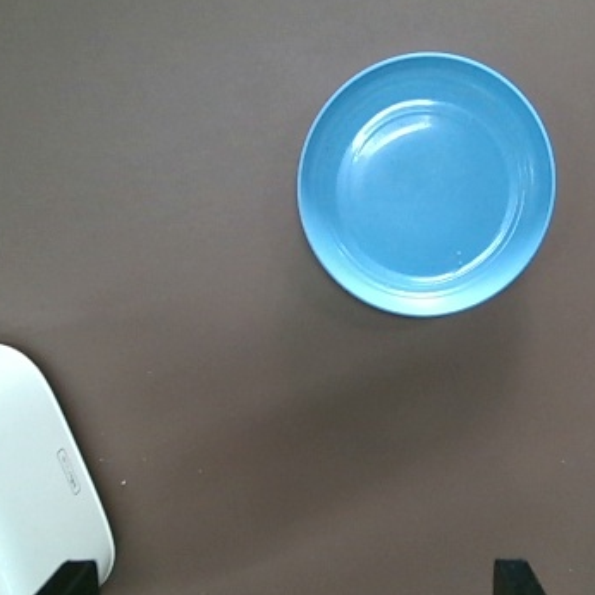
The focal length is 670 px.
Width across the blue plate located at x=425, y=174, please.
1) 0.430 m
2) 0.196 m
2)
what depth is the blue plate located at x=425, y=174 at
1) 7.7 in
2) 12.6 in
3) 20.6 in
3)
